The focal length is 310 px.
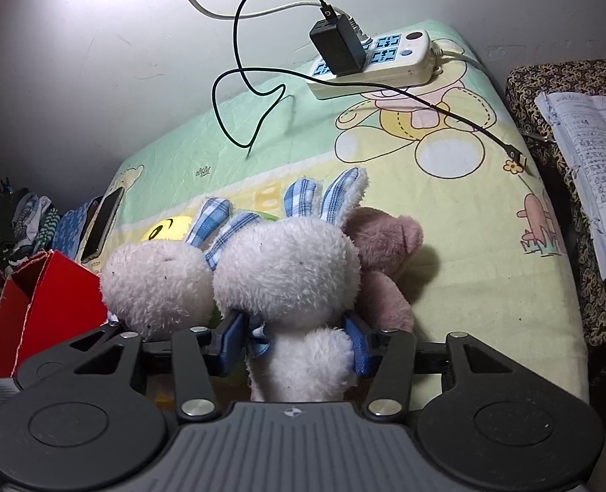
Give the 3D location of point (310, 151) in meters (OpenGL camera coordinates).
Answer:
(0.009, 0.105, -0.346)

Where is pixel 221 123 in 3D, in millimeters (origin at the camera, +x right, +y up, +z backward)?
(-129, 195, -472)

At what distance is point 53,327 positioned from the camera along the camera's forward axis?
0.258m

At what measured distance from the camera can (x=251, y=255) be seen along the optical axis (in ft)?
0.421

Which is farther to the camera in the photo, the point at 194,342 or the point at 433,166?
the point at 433,166

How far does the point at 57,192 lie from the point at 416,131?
1.095 metres

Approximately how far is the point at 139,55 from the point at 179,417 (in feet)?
2.069

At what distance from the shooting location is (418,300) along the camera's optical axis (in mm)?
208

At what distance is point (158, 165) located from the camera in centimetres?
55.2

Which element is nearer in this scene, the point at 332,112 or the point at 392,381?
the point at 392,381

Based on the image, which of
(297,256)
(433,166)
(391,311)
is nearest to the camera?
(297,256)

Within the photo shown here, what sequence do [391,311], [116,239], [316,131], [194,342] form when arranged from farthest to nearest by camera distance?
1. [116,239]
2. [316,131]
3. [391,311]
4. [194,342]

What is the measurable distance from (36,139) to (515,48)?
1160 mm

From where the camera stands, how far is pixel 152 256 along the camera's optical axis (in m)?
0.175

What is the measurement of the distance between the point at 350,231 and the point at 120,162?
75.8 centimetres

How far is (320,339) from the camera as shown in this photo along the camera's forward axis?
12.2cm

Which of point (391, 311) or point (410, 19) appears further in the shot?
point (410, 19)

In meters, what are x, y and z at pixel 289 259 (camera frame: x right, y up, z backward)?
(-0.005, -0.005, -0.125)

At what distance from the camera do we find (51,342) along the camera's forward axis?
25.1 centimetres

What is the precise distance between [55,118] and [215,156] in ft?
1.771

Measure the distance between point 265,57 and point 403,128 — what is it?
31.9 cm

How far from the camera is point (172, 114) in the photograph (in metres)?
0.587

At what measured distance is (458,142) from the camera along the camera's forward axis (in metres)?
0.255
